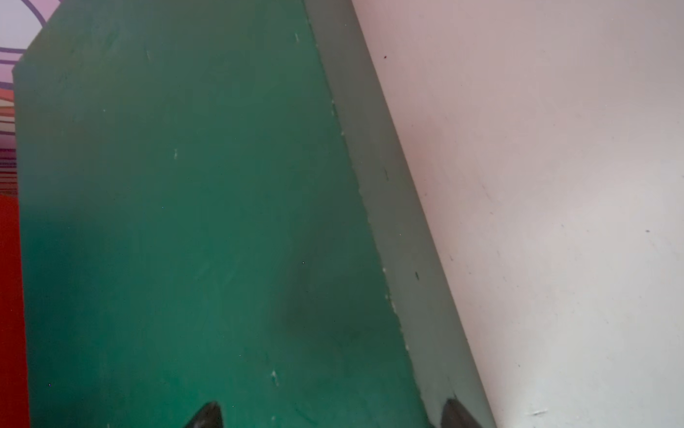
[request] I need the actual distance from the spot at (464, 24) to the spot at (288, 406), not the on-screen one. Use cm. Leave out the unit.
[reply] 23.5
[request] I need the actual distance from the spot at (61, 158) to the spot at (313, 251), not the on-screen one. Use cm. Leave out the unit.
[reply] 19.4
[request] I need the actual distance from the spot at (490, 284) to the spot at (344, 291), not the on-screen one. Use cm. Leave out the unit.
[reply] 11.9
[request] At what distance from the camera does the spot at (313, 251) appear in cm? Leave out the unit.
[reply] 12.3
